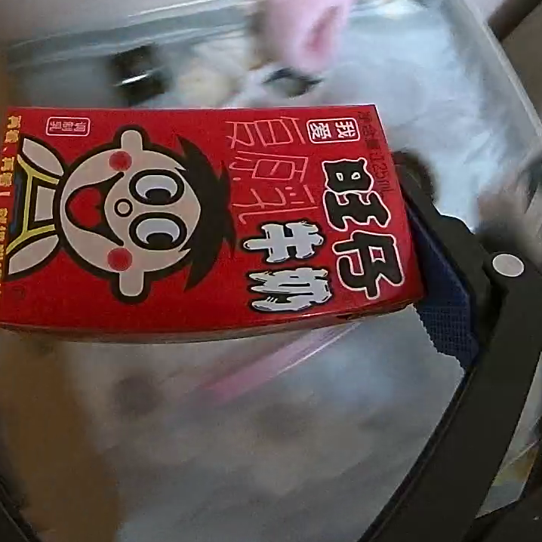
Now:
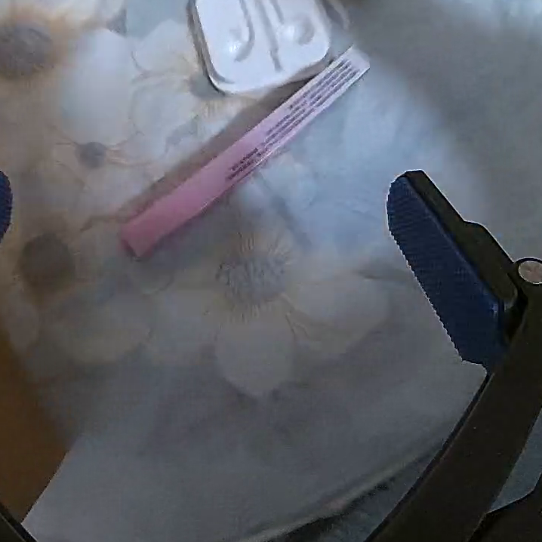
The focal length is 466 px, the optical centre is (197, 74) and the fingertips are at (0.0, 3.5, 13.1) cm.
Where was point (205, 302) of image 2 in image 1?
[251, 436]
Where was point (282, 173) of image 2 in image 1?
[324, 360]
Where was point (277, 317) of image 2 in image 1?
[299, 450]
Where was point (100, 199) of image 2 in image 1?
[184, 355]
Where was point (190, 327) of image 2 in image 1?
[237, 450]
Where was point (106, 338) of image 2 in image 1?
[172, 450]
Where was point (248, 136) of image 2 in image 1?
[306, 333]
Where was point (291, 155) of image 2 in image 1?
[334, 348]
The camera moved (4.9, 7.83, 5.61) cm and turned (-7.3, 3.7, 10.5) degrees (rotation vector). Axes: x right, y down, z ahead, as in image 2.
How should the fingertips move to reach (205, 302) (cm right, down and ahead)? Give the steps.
Same point in image 1: (251, 436)
Lens distortion: too large to triangulate
Depth ~ 18.3 cm
Right of the camera ~ 0.4 cm
Down from the camera ~ 9.8 cm
Offset = (right, down, depth) - fingertips = (0.4, 9.8, 18.3) - (0.0, 3.5, 13.1) = (0.4, 6.3, 5.2) cm
Between the fingers? no
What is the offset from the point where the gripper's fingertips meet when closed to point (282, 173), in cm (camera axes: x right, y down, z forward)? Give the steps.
Same point in image 1: (324, 360)
Lens distortion: too large to triangulate
Depth ~ 20.7 cm
Right of the camera ~ 3.9 cm
Down from the camera ~ 4.5 cm
Offset = (right, down, depth) - fingertips = (3.9, 4.5, 20.7) - (0.0, 3.5, 13.1) = (3.9, 1.0, 7.6) cm
Between the fingers? no
